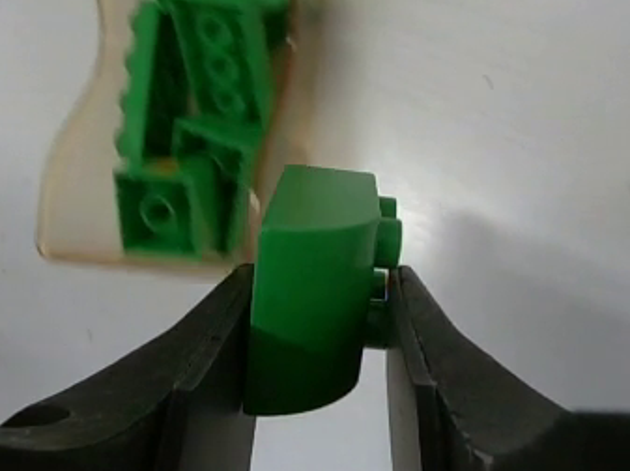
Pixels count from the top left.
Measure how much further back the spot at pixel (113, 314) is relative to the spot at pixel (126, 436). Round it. Approximately 25 cm.
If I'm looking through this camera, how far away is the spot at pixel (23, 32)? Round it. Approximately 34 cm.
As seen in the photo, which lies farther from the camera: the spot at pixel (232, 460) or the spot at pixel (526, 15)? The spot at pixel (526, 15).
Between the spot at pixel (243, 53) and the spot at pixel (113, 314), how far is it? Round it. Approximately 13 cm.
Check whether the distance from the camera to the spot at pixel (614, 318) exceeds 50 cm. No.
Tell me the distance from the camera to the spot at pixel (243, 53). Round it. Approximately 27 cm.
